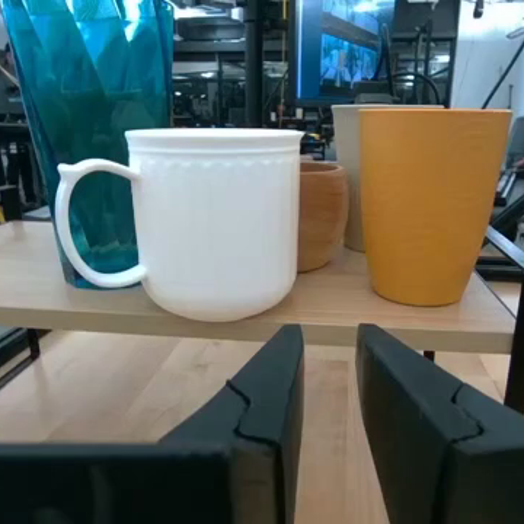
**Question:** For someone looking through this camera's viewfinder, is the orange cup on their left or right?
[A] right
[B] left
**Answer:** A

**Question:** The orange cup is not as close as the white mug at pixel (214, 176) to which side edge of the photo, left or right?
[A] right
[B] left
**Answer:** B

